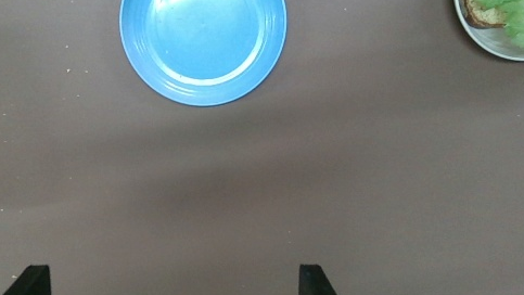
Q: tell me up or down in the wrist image to point at the blue plate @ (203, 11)
A: up
Q: How big is the sideways gap from the hand to the blue plate, and which way (inches)?
A: 0.4 right
